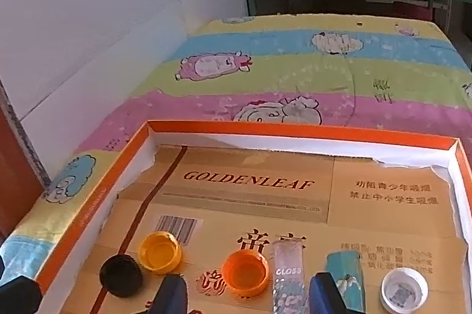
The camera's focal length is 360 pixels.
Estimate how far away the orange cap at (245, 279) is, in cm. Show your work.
Physical size ≈ 3.4 cm
Opposite edges: (245, 248), (245, 299)
Apparent size = 299 − 248 = 51 px
Distance = focal length × physical size ÷ apparent size = 360 × 3.4 ÷ 51 = 24.0 cm
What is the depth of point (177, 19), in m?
0.618
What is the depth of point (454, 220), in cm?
24.5
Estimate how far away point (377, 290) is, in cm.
21.4
